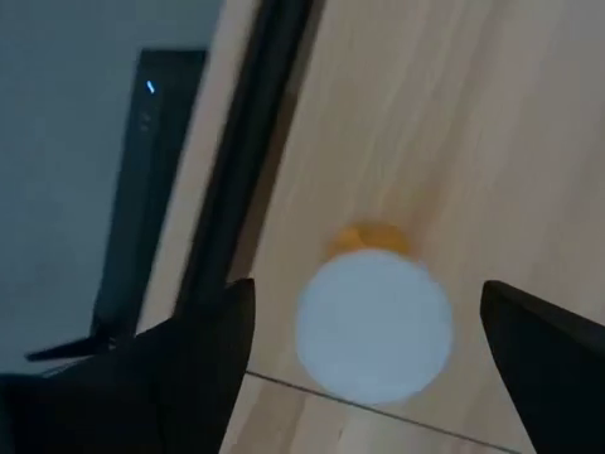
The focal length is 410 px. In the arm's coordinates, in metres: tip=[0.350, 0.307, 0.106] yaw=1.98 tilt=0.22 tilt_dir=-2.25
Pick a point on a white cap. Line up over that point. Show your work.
White cap: pixel (373, 325)
Where the gripper would land: (379, 296)
Gap right in the picture ≈ -0.001 m
Gap up in the picture ≈ -0.008 m
Picture right, in the arm's axes = (cos(yaw), sin(yaw)) = (cos(1.98), sin(1.98)) = (-0.398, 0.917)
Picture up, in the arm's axes = (-sin(yaw), cos(yaw)) = (-0.917, -0.398)
Move = gap right × picture right + gap up × picture up = -0.001 × (-0.398, 0.917) + (-0.008) × (-0.917, -0.398) = (0.008, 0.002) m
Target = tip + move = (0.350, 0.307) + (0.008, 0.002) = (0.358, 0.309) m
Distance to move = √(0.008² + 0.002²) = 0.008 m
Lined up before moving (within 0.02 m)? 0.008 < 0.02, so yes
